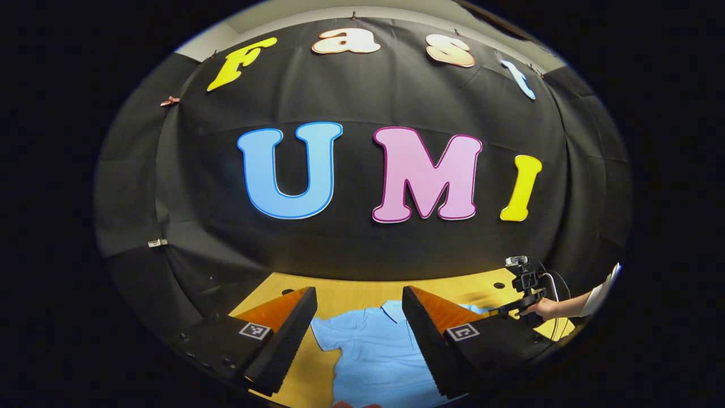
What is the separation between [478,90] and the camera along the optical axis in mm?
392

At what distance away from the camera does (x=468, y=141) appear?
17.29 inches

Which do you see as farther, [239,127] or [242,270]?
[242,270]

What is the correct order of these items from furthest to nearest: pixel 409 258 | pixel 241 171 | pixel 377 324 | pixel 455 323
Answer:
pixel 409 258, pixel 241 171, pixel 377 324, pixel 455 323

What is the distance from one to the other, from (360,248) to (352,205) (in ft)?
0.551

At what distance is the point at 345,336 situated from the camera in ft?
1.174

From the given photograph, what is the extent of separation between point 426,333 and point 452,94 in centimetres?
63.6

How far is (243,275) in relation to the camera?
60.1 centimetres

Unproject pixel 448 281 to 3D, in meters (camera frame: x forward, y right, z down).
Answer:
(0.619, 0.352, 0.340)

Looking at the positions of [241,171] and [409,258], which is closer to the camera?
[241,171]

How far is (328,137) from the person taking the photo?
1.471ft

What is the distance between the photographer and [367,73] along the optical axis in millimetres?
405

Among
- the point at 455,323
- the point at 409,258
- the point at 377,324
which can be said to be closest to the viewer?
the point at 455,323

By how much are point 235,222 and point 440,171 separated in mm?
702

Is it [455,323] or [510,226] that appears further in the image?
[510,226]

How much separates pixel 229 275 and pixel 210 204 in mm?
347

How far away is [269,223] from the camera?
0.538 m

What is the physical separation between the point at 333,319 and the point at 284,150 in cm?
57.6

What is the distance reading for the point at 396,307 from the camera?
48.8 centimetres

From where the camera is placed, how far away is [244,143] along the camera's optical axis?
0.443 meters

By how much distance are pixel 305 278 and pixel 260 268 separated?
202 mm

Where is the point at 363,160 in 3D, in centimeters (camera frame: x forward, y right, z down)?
(47.3, 0.3, -14.5)

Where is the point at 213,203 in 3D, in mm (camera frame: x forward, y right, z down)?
(510, -554, -18)
